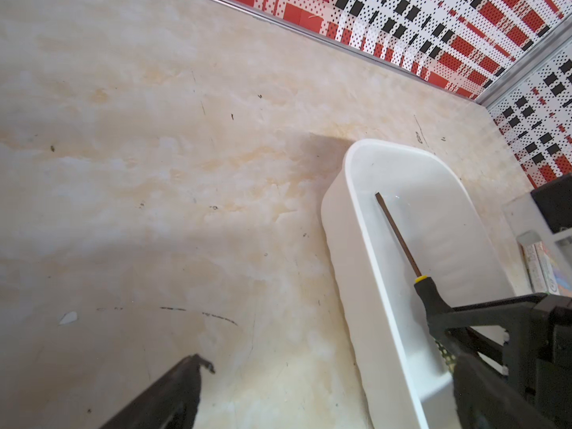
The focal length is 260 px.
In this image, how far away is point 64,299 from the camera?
0.161 m

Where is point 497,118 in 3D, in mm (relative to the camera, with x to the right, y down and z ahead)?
(577, -247, 649)

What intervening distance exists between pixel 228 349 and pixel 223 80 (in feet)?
0.772

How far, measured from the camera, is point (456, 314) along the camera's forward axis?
0.189 m

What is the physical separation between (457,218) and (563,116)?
566 millimetres

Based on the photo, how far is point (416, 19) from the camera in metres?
0.469

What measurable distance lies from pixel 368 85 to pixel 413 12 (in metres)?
0.188

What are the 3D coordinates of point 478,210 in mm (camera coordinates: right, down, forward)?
(313, -7, 389)

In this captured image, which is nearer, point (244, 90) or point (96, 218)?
point (96, 218)

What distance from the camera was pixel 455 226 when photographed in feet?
0.871

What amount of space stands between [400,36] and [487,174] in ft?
0.996

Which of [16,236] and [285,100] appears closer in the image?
[16,236]

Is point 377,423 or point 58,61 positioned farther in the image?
point 58,61

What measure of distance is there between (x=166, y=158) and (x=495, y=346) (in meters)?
0.298

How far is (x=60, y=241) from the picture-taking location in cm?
17.3

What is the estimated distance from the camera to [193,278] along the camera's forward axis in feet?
0.620

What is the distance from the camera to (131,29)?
265 mm

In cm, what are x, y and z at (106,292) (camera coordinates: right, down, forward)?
(-10.1, 4.2, 16.9)

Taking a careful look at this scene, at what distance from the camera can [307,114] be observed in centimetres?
31.5

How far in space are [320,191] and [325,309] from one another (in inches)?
4.30

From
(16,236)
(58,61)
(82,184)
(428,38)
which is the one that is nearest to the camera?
(16,236)

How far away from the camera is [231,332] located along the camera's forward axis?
182 mm

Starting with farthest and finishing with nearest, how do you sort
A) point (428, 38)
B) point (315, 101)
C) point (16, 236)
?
1. point (428, 38)
2. point (315, 101)
3. point (16, 236)
